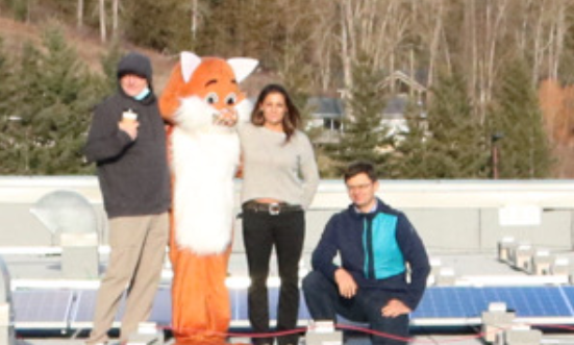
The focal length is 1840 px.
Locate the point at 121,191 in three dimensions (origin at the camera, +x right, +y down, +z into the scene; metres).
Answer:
(-0.98, 0.11, 10.92)

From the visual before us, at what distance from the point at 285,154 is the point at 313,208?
38.4ft

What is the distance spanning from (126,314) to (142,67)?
1.67m

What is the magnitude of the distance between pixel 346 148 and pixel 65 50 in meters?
10.0

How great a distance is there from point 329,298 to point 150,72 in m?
2.09

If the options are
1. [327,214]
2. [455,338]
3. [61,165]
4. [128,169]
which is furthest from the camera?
[61,165]

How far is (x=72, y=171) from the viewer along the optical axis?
5883cm

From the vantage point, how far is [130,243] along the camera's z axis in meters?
11.0

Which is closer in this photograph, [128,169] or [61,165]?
[128,169]

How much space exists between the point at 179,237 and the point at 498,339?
244 centimetres

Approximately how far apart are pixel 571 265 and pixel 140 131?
772 centimetres

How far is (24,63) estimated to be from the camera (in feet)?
200

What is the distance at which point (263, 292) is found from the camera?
38.2 ft

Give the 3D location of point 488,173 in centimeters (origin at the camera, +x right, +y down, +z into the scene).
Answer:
(722, 4, 6652)

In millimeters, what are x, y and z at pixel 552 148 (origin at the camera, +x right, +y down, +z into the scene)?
(11205, -1007, 78229)

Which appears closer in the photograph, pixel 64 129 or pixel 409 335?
pixel 409 335

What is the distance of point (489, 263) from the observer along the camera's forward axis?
2128 cm

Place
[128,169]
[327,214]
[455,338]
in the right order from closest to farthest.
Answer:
[128,169] < [455,338] < [327,214]

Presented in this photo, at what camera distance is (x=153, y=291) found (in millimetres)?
11359

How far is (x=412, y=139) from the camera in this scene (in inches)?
2404

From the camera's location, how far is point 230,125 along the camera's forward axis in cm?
1110

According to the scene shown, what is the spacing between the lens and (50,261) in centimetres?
1908

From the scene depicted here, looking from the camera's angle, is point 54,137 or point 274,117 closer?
point 274,117
